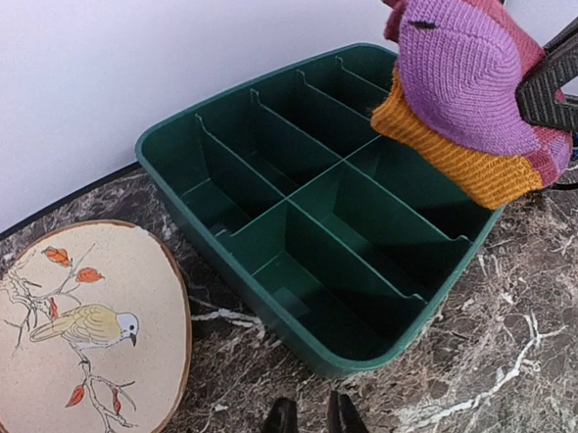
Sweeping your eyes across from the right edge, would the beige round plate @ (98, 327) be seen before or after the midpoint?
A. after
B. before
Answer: A. after
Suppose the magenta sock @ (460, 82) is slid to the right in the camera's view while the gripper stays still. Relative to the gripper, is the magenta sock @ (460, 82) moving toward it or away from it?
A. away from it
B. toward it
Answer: A. away from it
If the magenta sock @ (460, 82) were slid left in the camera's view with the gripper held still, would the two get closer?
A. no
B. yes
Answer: B. yes
